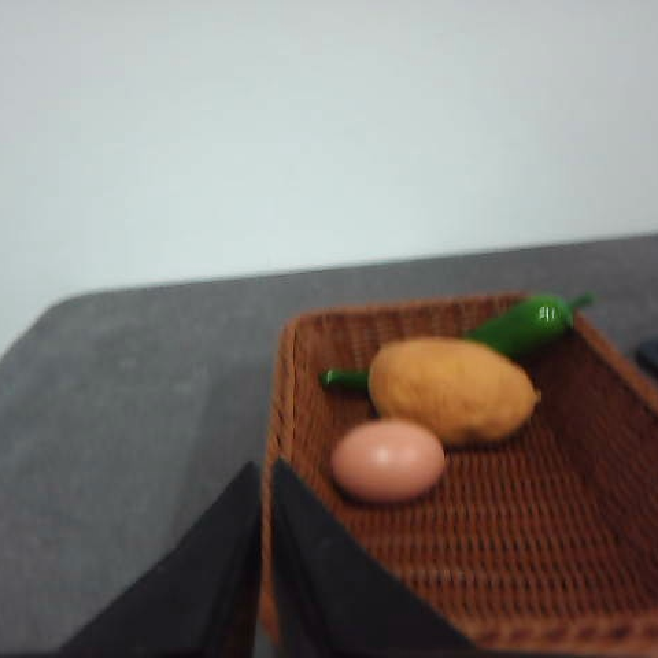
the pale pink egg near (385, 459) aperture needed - 6 centimetres
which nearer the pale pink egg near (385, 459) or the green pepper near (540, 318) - The pale pink egg
